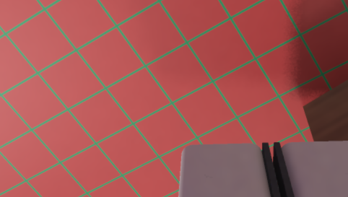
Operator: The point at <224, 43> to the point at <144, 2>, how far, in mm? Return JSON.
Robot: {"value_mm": 19}
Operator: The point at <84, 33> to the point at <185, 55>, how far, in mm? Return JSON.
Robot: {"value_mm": 22}
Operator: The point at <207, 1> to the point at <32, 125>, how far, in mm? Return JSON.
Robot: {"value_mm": 51}
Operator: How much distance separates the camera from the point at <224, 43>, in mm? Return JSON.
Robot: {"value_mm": 104}
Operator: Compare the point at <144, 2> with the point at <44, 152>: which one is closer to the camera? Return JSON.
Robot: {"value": "point at <144, 2>"}
